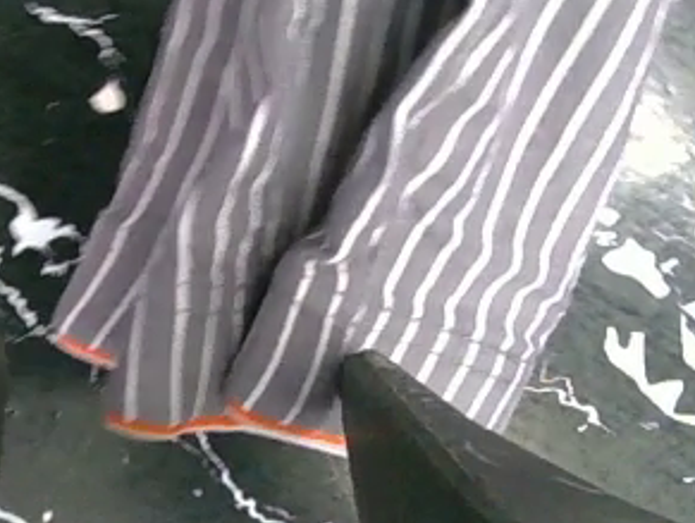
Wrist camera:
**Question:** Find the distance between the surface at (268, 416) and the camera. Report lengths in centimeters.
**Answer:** about 14.6cm

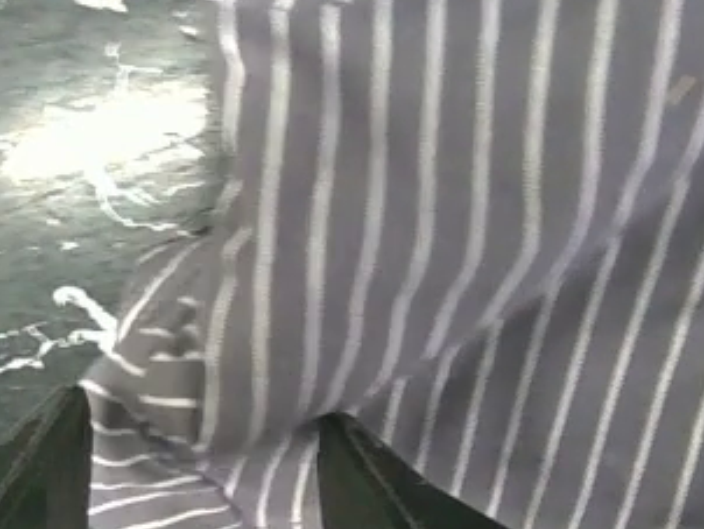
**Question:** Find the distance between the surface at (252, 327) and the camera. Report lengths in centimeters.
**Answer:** about 14.6cm

